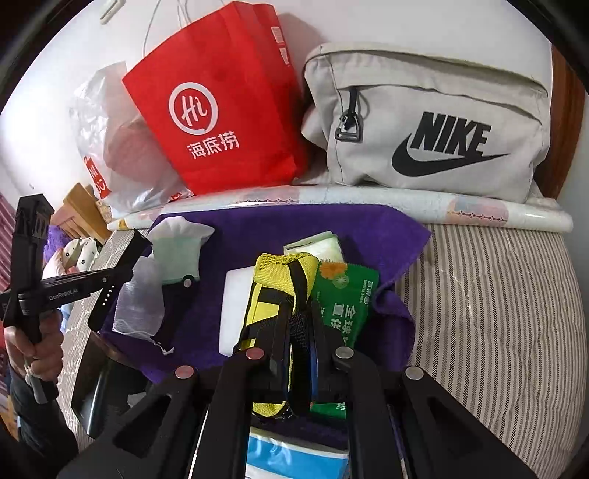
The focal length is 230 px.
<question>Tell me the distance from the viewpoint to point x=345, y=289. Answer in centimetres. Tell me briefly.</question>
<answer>Depth: 17 centimeters.</answer>
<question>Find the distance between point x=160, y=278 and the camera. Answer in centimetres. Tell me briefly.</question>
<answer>It's roughly 24 centimeters from the lens.</answer>
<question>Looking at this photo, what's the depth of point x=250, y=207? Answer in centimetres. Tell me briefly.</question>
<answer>Its depth is about 26 centimeters.</answer>
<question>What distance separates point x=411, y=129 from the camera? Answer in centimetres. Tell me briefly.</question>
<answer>Approximately 18 centimeters.</answer>
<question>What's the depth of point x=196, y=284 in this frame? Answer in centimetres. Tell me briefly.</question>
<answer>It's about 25 centimeters away.</answer>
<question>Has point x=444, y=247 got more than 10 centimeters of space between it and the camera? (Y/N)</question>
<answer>Y</answer>
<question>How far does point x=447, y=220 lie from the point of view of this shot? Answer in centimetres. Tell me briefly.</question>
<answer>I'd say 20 centimeters.</answer>
